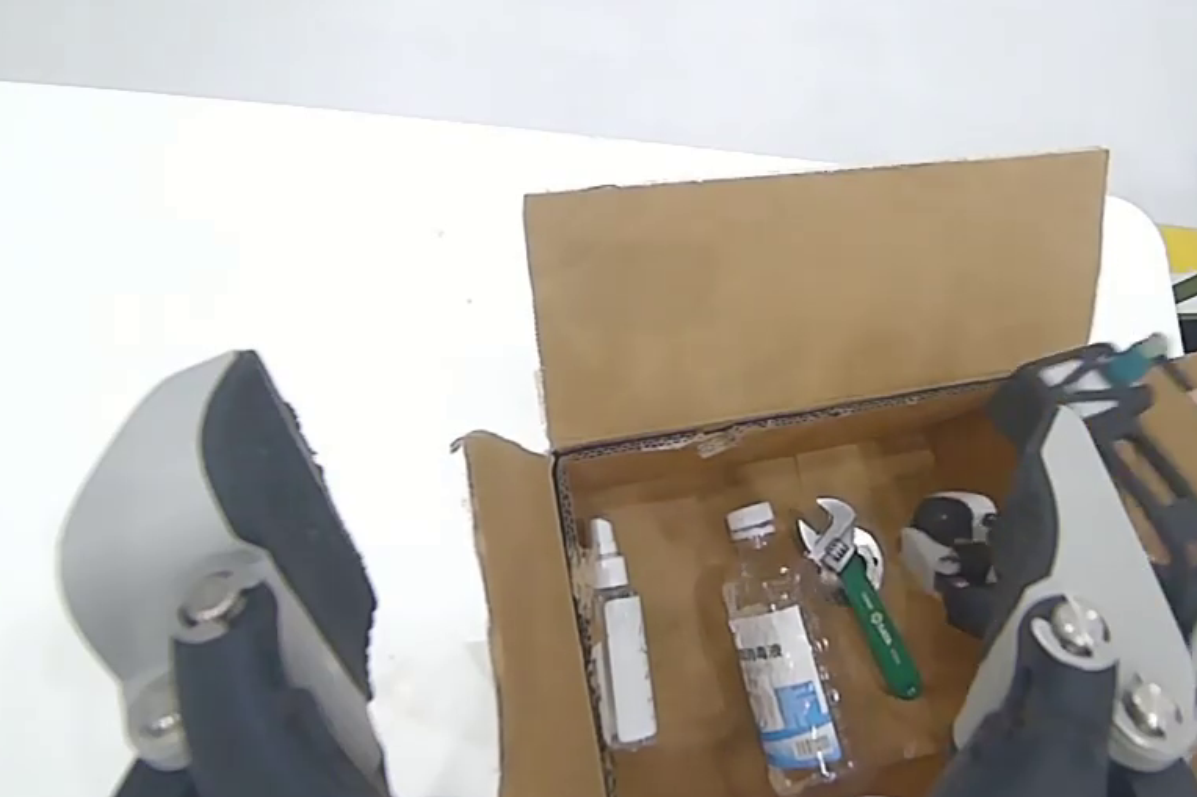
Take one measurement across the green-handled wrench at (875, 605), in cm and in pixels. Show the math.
Physical size: about 12.2 cm
Edge pixels: (827, 525), (922, 683)
Apparent size = sqrt((922 - 827)^2 + (683 - 525)^2) = 184 px
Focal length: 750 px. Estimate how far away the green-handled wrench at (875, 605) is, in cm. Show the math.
Depth = focal length * physical size / apparent size = 750 * 12.2 / 184 = 49.7 cm
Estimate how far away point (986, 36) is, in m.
1.525
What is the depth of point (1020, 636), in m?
0.085
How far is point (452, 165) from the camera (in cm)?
55.4
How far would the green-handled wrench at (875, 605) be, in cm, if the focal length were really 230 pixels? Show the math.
Depth = focal length * physical size / apparent size = 230 * 12.2 / 184 = 15.2 cm
